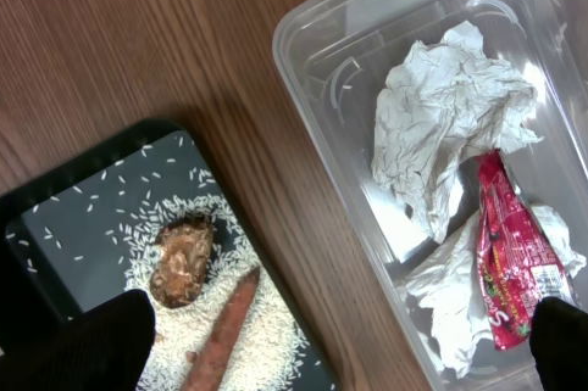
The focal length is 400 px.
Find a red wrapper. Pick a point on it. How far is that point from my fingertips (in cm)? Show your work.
Where the fingertips would meet: at (340, 312), depth ≈ 9.5 cm
Red wrapper: at (522, 277), depth ≈ 27.2 cm
Ahead = object depth - fingertip depth = 27.2 - 9.5 = 17.7 cm
Right of the fingertips ≈ 12.4 cm
Down from the fingertips ≈ 3.8 cm
Distance = √(ahead² + right² + down²) = √(17.7² + 12.4² + 3.8²) = 21.9 cm
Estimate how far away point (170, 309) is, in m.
0.304
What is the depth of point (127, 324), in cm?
8.4
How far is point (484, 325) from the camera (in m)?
0.292
